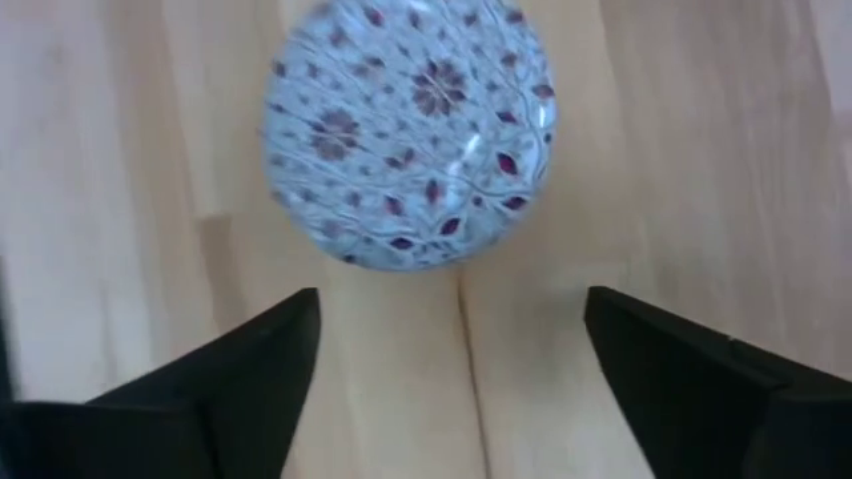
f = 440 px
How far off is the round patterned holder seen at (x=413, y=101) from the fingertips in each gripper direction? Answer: left 12 millimeters; up 51 millimeters; back 8 millimeters
